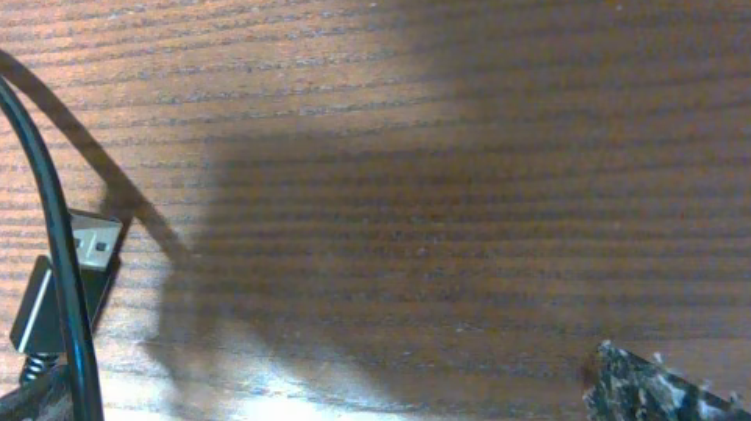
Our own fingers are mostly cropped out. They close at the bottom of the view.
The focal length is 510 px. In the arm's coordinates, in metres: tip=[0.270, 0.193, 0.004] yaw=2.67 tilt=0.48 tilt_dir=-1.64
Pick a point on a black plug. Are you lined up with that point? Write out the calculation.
Black plug: at (38, 336)
Spot straight below the gripper: (343, 392)
Offset right in the picture ~ -0.064 m
Offset up in the picture ~ 0.012 m
Picture right, in the arm's axes = (cos(yaw), sin(yaw)) = (cos(2.67), sin(2.67)) = (-0.891, 0.454)
Picture up, in the arm's axes = (-sin(yaw), cos(yaw)) = (-0.454, -0.891)
Move = offset right * picture right + offset up * picture up = -0.064 * (-0.891, 0.454) + 0.012 * (-0.454, -0.891) = (0.052, -0.040) m
Goal = tip + move = (0.270, 0.193) + (0.052, -0.040) = (0.322, 0.153) m
Length of the move = sqrt(0.052**2 + (-0.040)**2) = 0.066 m
Lined up (within 0.02 m)? 0.066 >= 0.02, so no
